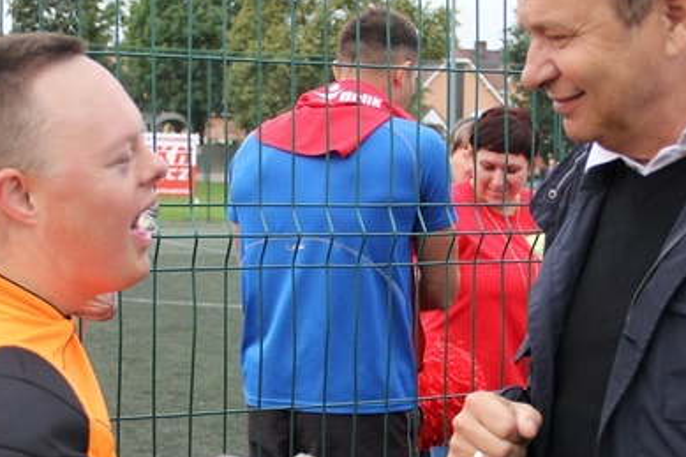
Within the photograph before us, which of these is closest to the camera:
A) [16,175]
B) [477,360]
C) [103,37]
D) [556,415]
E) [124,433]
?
[16,175]

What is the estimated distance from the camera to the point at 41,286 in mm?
1670

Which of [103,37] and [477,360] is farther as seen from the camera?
[477,360]

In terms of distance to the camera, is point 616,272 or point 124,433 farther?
point 124,433

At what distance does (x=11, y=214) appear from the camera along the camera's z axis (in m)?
1.63

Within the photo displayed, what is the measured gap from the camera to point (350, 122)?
341 cm

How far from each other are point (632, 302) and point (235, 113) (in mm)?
1706

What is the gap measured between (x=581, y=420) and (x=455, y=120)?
2051 mm

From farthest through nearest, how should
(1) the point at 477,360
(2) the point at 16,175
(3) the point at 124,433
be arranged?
(3) the point at 124,433 > (1) the point at 477,360 > (2) the point at 16,175

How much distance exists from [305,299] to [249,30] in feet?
2.82

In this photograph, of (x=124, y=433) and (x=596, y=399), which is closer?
(x=596, y=399)

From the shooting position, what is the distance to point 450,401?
3561mm

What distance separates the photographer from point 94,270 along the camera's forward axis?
1.68m

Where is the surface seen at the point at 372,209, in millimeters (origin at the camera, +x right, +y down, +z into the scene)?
(91, -58, 3367)

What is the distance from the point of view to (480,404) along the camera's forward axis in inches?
75.2

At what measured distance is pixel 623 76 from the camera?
171cm

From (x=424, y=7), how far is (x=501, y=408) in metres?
1.53

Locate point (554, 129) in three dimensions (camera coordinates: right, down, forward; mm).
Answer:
(703, -327, 3685)

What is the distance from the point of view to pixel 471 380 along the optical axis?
365 centimetres

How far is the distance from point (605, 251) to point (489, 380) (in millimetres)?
2067

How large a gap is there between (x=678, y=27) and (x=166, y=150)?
1.62 meters

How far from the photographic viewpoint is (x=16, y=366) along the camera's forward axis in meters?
1.49

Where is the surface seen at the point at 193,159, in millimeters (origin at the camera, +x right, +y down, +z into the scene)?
(-395, -181, 2910)
